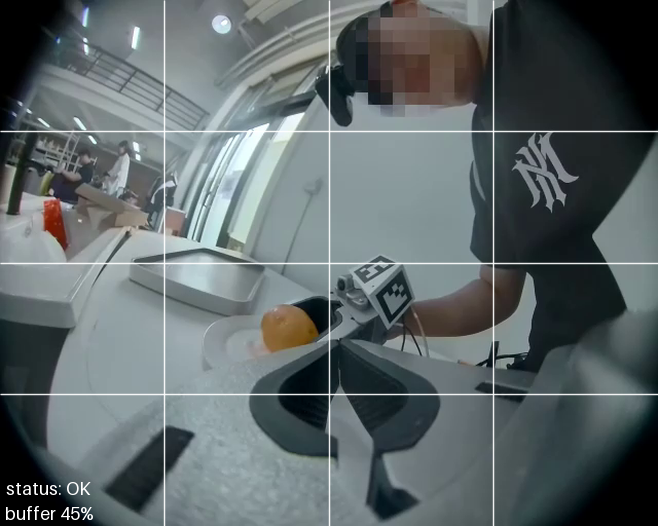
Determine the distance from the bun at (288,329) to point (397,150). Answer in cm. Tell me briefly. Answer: About 82.8 cm.
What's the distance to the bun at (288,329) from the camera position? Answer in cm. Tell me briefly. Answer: Approximately 15.9 cm.
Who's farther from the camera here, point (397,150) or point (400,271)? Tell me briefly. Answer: Point (397,150).
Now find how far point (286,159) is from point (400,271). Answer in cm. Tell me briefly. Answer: roughly 101.3 cm
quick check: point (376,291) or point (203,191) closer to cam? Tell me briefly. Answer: Point (376,291), I think.
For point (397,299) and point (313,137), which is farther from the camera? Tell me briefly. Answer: Point (313,137) is farther.
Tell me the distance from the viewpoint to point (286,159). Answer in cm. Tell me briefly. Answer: That's 85.0 cm.
